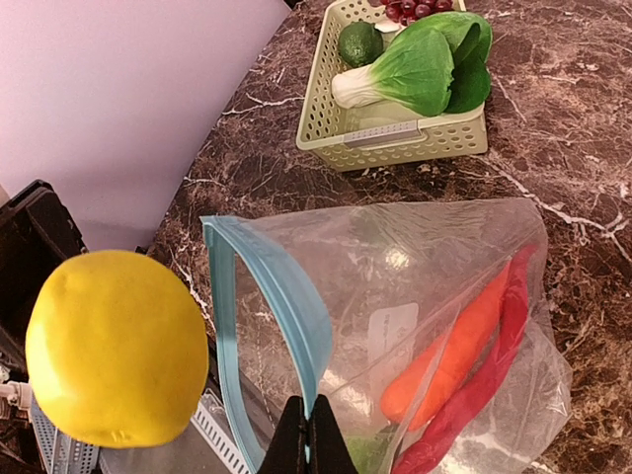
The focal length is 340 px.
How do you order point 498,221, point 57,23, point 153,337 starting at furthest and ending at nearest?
point 57,23 → point 498,221 → point 153,337

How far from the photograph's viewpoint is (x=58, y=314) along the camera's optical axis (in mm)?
85

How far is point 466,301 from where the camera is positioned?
9.38 inches

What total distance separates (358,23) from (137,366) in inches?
19.94

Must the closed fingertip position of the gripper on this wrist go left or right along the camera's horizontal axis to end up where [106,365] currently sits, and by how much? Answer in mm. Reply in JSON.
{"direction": "left", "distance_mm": 60}

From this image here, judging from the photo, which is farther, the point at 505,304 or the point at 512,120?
the point at 512,120

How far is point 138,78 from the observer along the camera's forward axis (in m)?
0.575

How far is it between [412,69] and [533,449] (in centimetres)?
35.0

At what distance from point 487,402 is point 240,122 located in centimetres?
60.0

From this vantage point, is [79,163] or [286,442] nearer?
[286,442]

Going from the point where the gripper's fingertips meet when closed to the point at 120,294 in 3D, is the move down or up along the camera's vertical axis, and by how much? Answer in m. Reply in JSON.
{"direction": "up", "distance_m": 0.033}

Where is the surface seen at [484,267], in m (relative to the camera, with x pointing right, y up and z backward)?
(0.145, -0.024, -0.249)

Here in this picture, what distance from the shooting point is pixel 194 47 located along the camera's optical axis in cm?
63.1

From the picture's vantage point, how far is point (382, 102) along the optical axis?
0.414 m

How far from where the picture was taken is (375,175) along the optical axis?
401 millimetres

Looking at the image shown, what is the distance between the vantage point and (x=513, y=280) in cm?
23.6

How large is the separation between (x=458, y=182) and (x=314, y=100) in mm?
202

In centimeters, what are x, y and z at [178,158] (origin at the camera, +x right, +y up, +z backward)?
(-28.4, 17.4, -69.7)

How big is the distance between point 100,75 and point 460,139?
63.3cm

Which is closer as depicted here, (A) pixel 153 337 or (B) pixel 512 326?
(A) pixel 153 337

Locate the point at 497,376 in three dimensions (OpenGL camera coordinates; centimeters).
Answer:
(14.6, -10.7, -21.6)

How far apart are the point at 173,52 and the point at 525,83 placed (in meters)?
0.649

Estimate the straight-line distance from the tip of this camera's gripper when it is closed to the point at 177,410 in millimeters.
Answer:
43

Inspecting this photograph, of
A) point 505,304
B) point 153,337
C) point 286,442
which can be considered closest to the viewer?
point 286,442

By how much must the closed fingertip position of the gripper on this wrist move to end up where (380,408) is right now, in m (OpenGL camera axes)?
(0.056, -0.078, -0.137)

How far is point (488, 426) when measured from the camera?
0.210 m

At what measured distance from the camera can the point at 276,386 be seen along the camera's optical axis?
0.377 meters
